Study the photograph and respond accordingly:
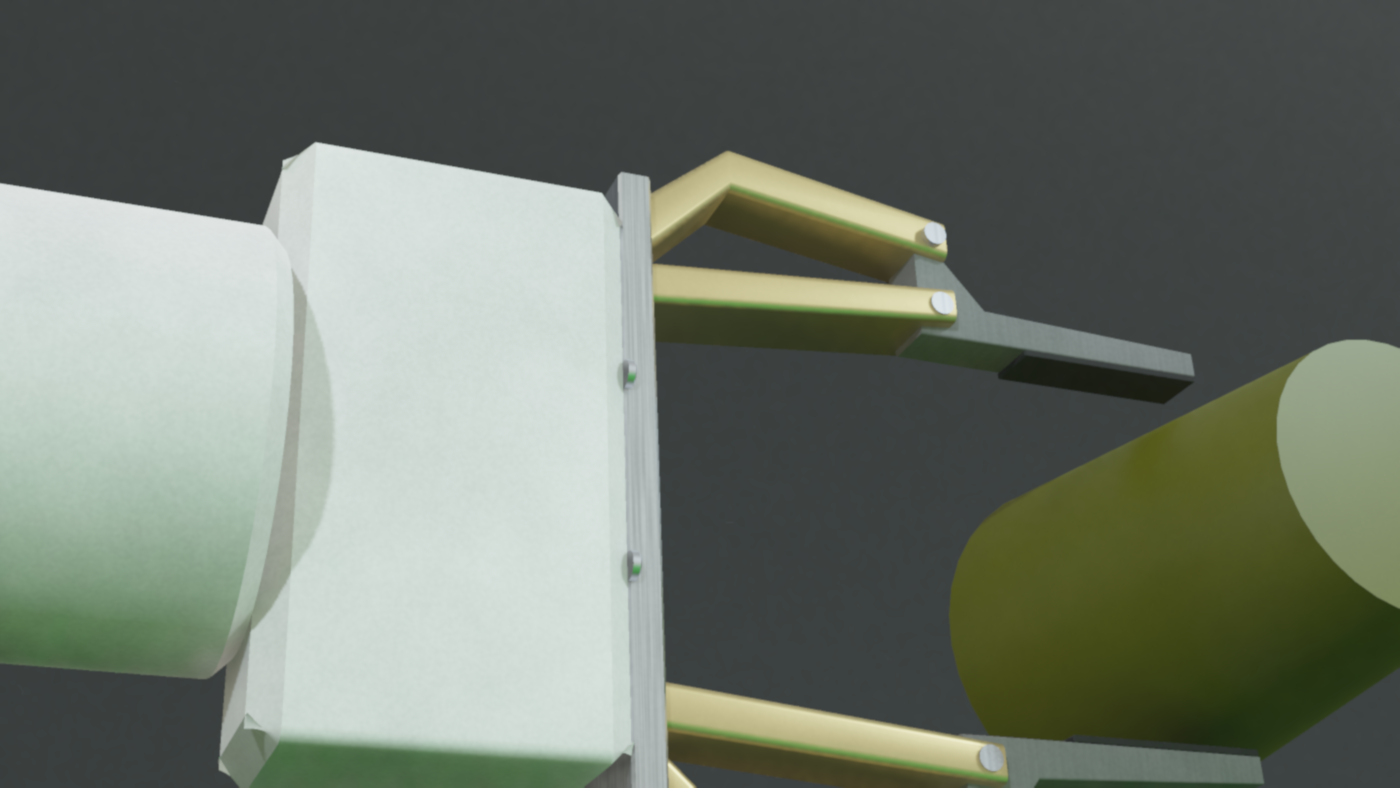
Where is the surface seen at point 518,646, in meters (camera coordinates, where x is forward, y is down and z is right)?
(0.286, 0.038, -0.027)

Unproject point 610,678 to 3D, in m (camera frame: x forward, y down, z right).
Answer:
(0.289, 0.043, -0.014)

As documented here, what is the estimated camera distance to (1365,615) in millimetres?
316

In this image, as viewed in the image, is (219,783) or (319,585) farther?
(219,783)

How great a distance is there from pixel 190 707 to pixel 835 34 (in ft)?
3.26

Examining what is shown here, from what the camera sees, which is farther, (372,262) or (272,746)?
(372,262)

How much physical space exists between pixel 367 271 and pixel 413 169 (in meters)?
0.02

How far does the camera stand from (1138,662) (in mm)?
349

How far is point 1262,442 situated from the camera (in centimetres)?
32.1

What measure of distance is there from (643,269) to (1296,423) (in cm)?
11.3

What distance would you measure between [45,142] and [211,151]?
0.09 meters

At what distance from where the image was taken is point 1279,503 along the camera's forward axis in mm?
316

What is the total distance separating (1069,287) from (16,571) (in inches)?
44.19

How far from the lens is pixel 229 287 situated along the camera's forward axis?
273 mm

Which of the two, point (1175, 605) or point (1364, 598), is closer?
point (1364, 598)

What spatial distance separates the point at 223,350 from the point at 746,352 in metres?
0.83

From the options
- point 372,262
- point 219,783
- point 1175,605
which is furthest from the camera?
point 219,783

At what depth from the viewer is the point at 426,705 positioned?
277 millimetres

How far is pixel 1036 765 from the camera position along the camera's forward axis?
1.060 ft

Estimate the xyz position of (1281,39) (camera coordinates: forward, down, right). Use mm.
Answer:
(2043, -378, 620)

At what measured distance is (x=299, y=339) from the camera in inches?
11.62

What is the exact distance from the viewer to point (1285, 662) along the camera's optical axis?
331 millimetres

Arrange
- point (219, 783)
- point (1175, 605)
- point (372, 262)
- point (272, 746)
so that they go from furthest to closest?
point (219, 783) > point (1175, 605) > point (372, 262) > point (272, 746)
